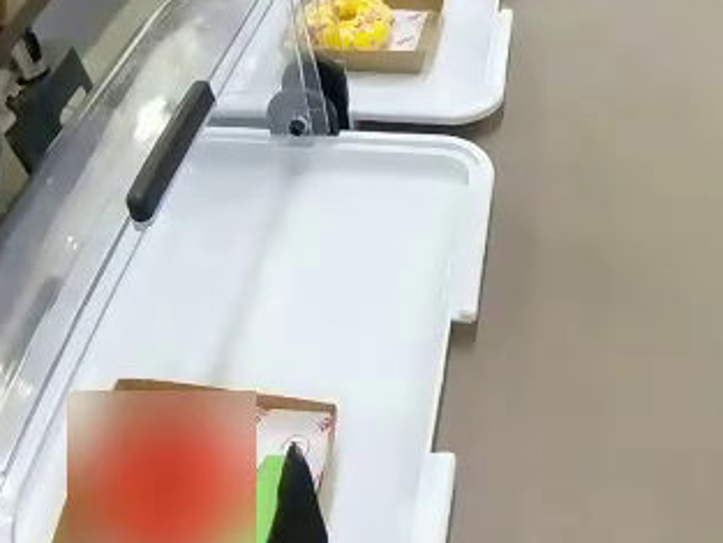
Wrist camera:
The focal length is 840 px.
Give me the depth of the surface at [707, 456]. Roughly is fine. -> about 0.47 m
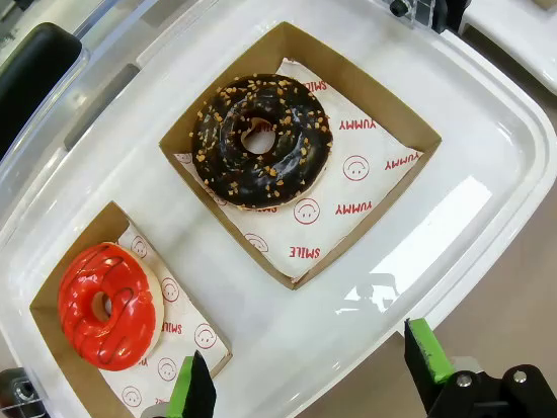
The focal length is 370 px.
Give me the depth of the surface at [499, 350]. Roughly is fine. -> about 0.21 m
